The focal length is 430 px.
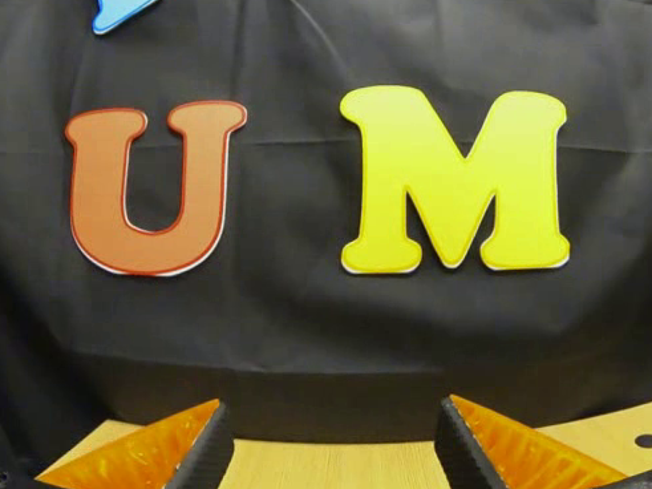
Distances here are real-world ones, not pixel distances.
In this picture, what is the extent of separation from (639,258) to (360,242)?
53.4 cm

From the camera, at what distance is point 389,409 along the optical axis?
658 millimetres

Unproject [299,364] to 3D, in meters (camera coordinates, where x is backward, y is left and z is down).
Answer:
(-0.656, 0.044, 0.219)

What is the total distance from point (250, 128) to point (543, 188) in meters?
0.50

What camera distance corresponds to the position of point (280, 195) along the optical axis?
2.161ft

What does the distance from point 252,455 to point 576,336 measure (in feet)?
2.00

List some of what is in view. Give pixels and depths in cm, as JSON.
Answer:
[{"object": "wooden table", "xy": [347, 477], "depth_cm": 56.8}]

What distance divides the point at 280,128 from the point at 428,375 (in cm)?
51.6

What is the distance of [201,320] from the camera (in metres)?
0.66

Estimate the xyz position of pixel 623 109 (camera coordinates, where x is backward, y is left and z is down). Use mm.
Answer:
(-632, -569, -293)

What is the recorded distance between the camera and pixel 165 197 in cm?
66.2

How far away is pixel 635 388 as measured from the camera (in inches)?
25.58

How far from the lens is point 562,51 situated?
637mm

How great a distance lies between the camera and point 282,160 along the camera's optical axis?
0.66 m

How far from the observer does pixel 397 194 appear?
643 millimetres
